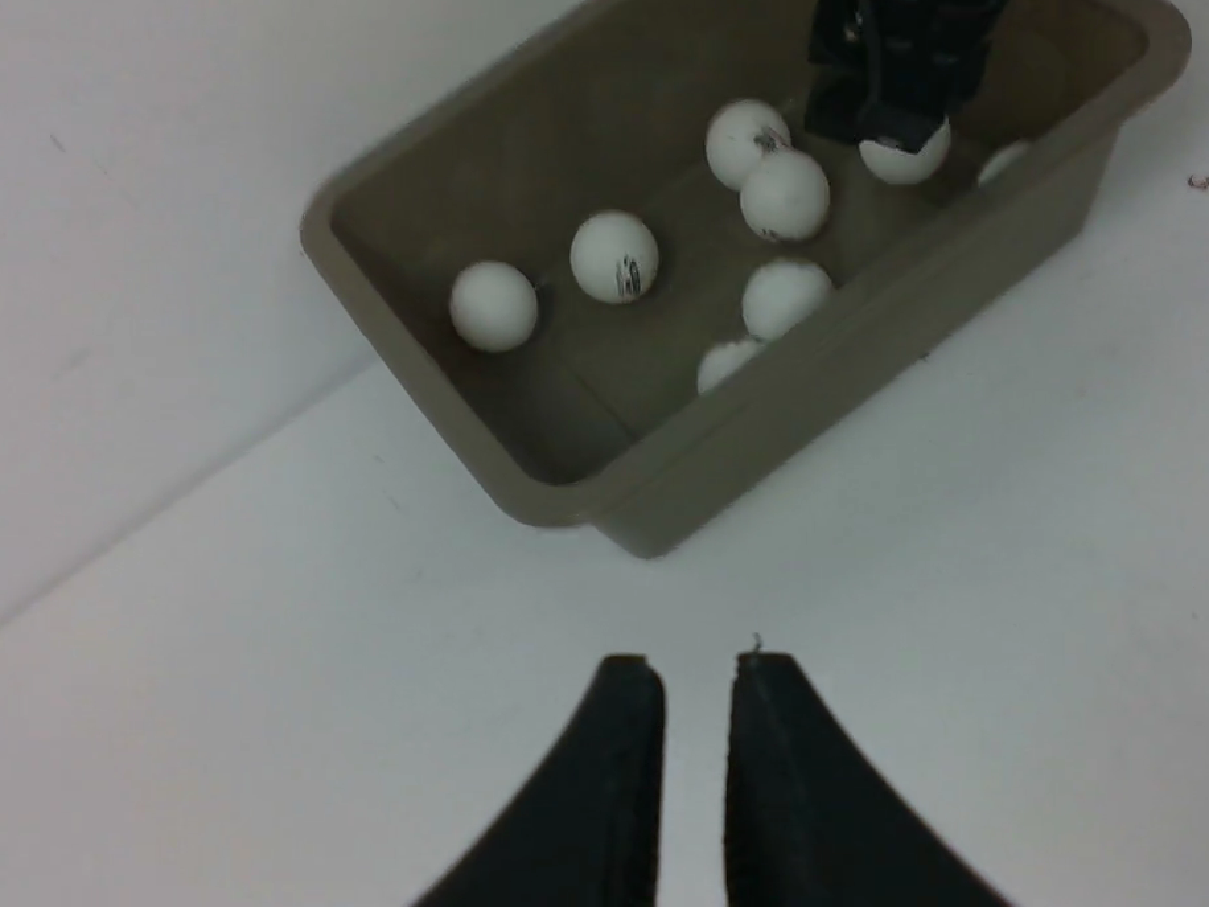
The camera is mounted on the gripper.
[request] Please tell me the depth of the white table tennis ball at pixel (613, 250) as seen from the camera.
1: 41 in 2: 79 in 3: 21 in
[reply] 3
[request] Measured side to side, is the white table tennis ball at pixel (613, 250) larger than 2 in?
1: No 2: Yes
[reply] 1
